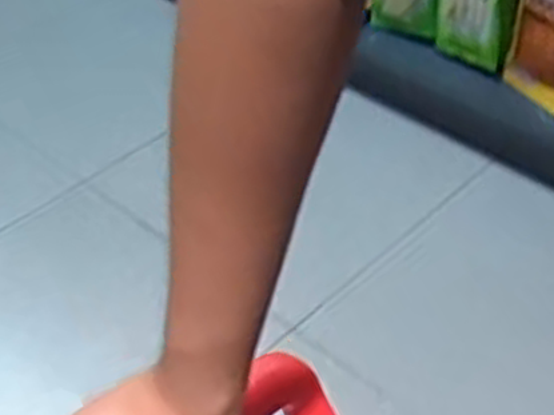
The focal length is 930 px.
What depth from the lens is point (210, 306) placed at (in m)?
0.41

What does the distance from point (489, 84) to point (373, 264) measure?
508mm

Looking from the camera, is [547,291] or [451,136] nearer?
[547,291]

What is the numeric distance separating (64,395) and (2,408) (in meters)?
0.13

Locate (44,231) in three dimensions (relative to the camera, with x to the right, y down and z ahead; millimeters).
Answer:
(-480, 49, 1968)

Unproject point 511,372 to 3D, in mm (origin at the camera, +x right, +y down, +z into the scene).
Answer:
(435, 307, 1724)

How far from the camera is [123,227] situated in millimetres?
2087

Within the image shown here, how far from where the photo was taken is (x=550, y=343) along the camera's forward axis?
175.6cm

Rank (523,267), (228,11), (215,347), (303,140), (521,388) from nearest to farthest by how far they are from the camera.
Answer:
(228,11), (303,140), (215,347), (521,388), (523,267)

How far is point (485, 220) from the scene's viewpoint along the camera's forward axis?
6.357ft

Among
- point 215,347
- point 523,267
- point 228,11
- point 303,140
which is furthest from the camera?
point 523,267

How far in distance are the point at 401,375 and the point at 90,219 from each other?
75.9cm

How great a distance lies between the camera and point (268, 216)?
0.39 metres

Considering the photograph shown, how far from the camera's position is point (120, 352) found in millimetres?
1913

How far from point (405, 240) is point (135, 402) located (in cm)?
150.8

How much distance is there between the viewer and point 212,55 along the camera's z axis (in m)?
0.34

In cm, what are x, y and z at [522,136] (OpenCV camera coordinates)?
(54.1, -15.6, 202.8)

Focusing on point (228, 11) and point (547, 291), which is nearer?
point (228, 11)

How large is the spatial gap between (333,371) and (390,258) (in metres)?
0.29

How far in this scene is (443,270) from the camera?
1900mm

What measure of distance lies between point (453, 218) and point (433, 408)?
0.45 m

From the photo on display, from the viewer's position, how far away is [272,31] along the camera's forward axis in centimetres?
33.3
